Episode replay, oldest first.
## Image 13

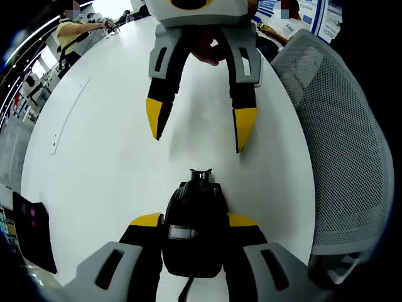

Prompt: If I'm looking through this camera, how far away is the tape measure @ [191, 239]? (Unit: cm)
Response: 7.0 centimeters.

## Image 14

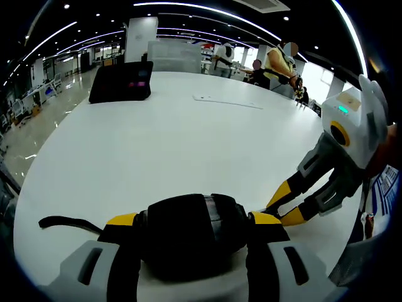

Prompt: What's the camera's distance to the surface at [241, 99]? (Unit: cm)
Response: 55.1 centimeters.

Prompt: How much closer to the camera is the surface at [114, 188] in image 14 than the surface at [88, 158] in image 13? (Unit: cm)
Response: 3.6 centimeters.

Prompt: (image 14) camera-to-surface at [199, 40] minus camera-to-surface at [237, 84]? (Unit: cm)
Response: 369.3 centimeters.

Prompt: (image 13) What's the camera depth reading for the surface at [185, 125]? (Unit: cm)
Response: 20.0 centimeters.

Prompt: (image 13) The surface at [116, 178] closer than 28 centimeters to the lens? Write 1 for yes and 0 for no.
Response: 1

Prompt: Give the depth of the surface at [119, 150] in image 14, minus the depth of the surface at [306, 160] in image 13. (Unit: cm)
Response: 4.0 centimeters.

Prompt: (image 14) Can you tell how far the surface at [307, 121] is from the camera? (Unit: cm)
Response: 63.5 centimeters.

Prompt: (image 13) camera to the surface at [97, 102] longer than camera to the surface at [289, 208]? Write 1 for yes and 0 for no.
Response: 1

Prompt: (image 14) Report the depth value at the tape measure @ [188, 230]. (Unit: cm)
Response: 6.2 centimeters.

